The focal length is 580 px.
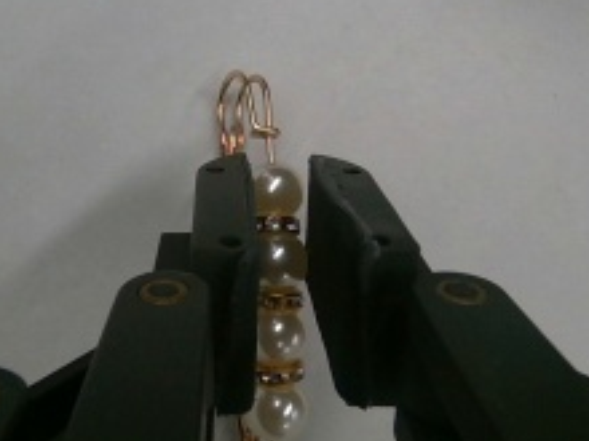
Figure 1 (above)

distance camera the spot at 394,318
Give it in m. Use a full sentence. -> From the viewpoint of this photo, the spot at 394,318 is 0.082 m away.
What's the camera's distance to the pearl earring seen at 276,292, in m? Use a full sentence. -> Along the camera's viewing axis, the pearl earring seen at 276,292 is 0.100 m out.
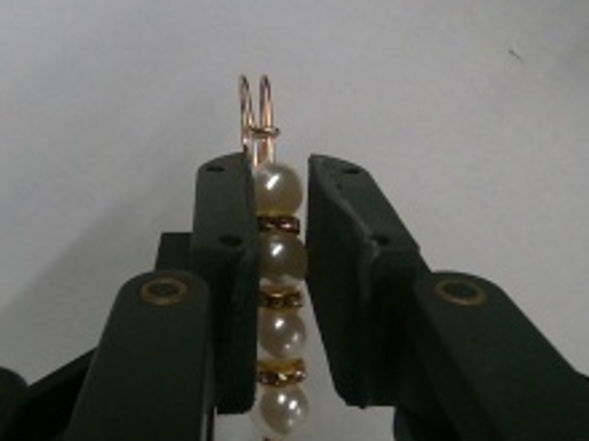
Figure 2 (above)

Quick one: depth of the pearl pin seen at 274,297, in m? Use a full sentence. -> The photo places the pearl pin seen at 274,297 at a depth of 0.103 m.
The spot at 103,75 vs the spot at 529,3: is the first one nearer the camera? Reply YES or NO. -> YES.
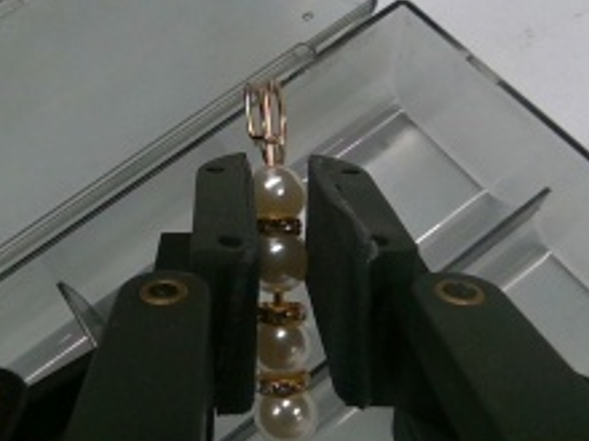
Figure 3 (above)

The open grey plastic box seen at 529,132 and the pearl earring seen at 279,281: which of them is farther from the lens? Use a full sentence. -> Measured from the camera, the farther of the open grey plastic box seen at 529,132 and the pearl earring seen at 279,281 is the open grey plastic box.
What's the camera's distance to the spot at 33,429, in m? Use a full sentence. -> The depth of the spot at 33,429 is 0.063 m.
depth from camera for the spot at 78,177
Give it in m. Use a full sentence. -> Along the camera's viewing axis, the spot at 78,177 is 0.185 m out.
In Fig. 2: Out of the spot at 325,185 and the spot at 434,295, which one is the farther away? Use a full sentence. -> Of the spot at 325,185 and the spot at 434,295, the camera is farther from the spot at 325,185.
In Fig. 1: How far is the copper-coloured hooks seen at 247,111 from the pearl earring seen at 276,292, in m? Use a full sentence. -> As the crow flies, the copper-coloured hooks seen at 247,111 to the pearl earring seen at 276,292 is 0.041 m.
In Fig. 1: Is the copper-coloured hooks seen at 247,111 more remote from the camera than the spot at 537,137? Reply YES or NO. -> NO.
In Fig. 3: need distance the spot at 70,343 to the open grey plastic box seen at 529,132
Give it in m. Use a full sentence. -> The Euclidean distance from the spot at 70,343 to the open grey plastic box seen at 529,132 measures 0.138 m.
